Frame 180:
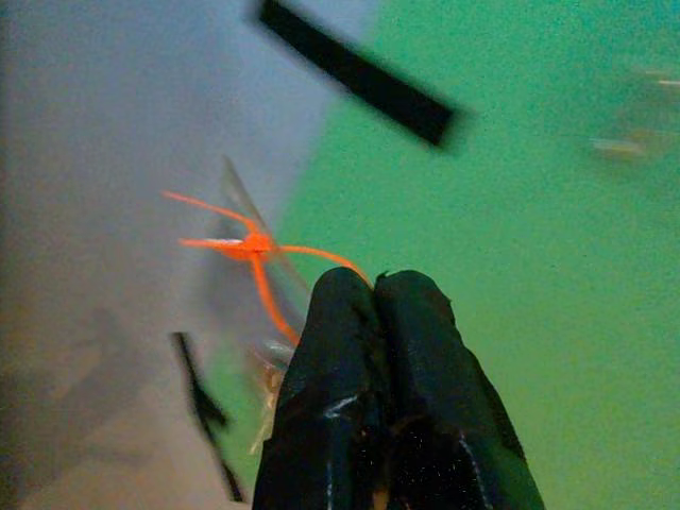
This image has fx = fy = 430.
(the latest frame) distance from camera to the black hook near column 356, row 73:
0.202 metres.
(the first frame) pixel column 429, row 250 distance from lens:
0.200 metres.
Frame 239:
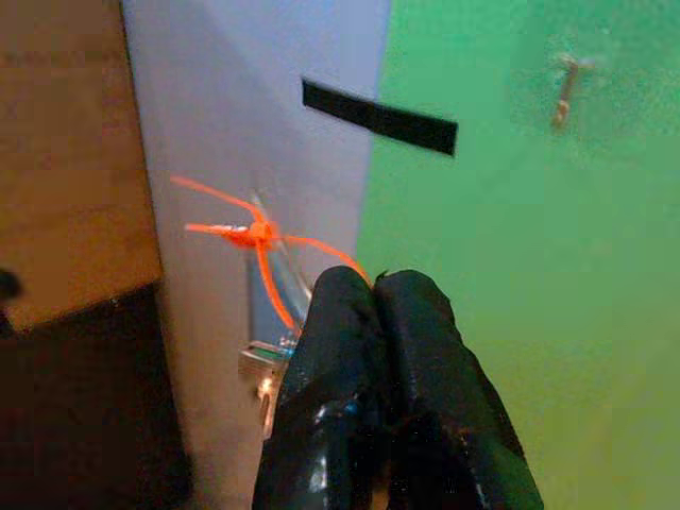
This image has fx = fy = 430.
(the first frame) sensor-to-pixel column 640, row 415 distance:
0.167 metres.
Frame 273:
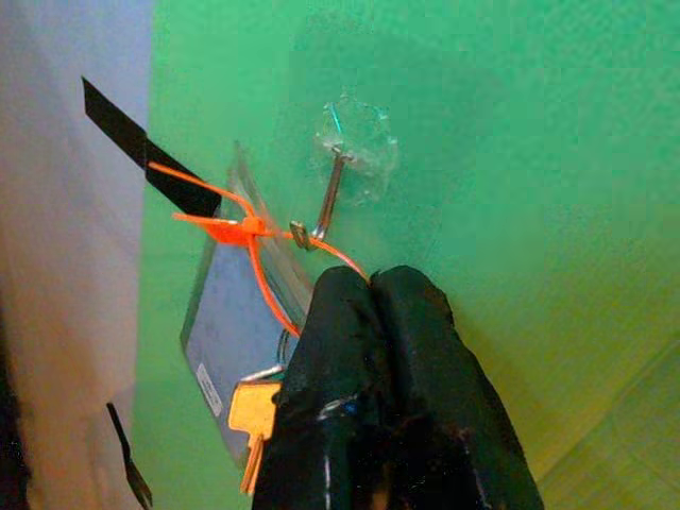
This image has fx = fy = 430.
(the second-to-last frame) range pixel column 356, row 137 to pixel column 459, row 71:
0.077 metres.
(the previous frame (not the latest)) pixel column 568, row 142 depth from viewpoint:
0.184 metres.
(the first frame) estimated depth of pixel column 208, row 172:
0.270 metres.
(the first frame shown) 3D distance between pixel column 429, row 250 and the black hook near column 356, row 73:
0.090 metres.
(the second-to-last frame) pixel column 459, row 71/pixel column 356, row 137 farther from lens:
Pixel column 356, row 137.
